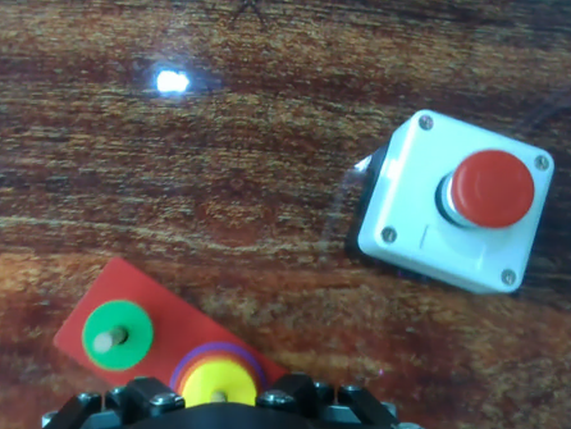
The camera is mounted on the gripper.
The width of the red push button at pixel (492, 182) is 3.3 centimeters.
